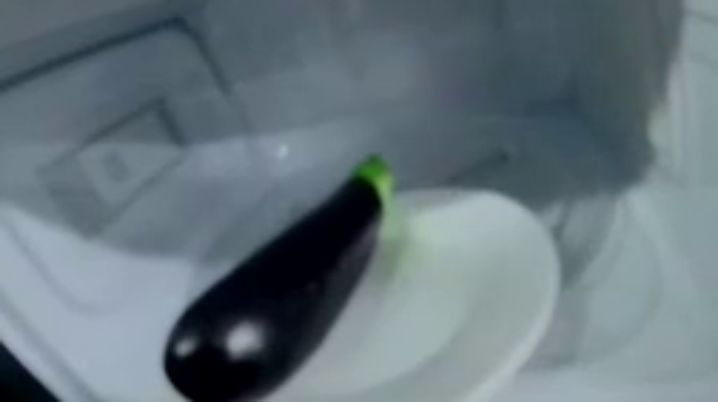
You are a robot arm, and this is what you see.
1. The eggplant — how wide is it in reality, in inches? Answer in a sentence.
The physical width of the eggplant comes out to 1.5 inches.
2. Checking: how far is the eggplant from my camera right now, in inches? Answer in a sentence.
Seen from the camera, the eggplant lies at a depth of 5.7 inches.
